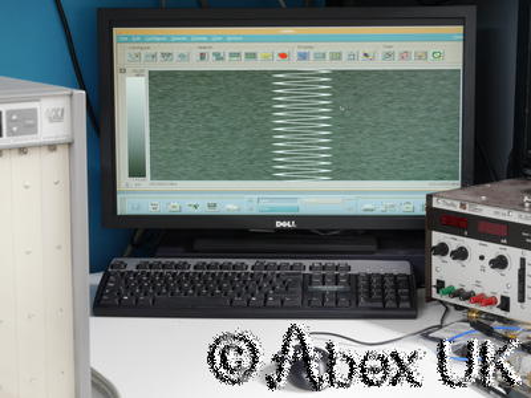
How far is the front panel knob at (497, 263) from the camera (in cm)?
166.8
